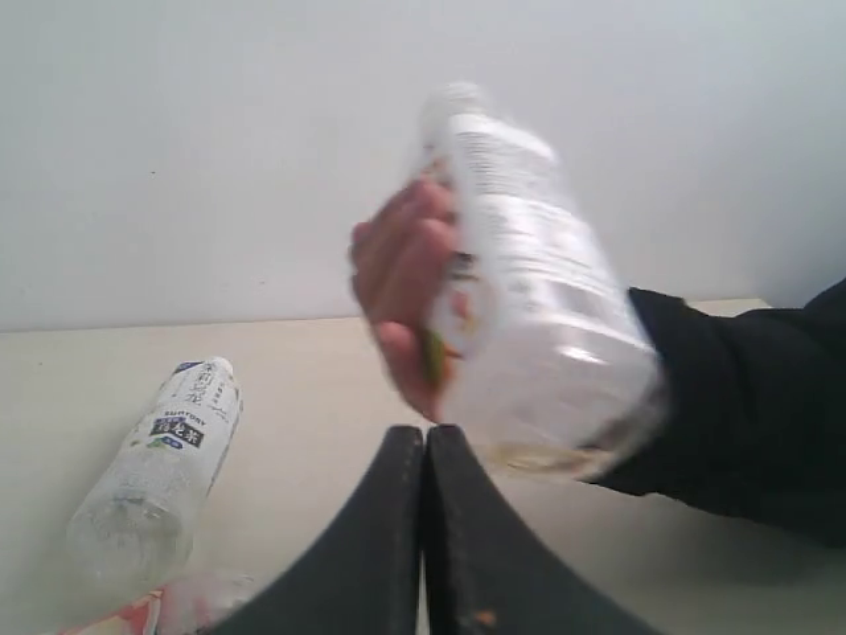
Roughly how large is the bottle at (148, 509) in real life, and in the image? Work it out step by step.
Real span ≈ 16.4 cm
Edge pixels: (97, 586), (235, 381)
Span in pixels = √((235 - 97)² + (586 - 381)²) = 247 px
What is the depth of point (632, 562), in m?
0.389
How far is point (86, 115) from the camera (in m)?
0.575
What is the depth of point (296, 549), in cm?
40.1
